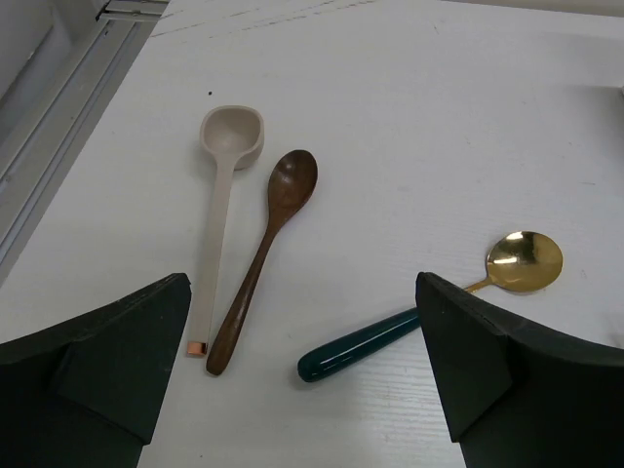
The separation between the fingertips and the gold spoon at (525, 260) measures 17.5 centimetres.
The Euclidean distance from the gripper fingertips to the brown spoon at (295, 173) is 13.6 centimetres.
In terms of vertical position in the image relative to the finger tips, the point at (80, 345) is further down.
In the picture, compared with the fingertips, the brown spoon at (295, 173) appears higher.
